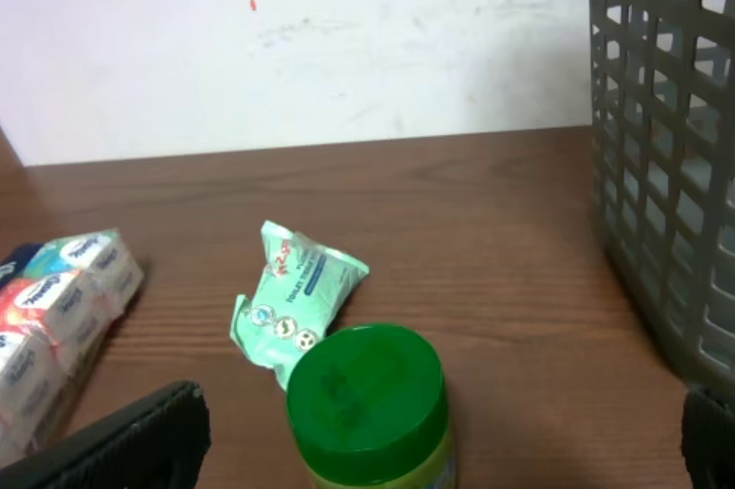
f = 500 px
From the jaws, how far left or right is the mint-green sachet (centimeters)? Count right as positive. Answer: -8.8
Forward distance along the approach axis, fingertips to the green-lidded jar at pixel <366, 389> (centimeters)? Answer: 8.4
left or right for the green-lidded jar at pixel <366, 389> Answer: left
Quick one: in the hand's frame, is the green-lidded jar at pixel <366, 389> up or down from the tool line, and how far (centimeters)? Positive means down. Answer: 7.4
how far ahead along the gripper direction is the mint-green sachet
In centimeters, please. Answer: 22.1
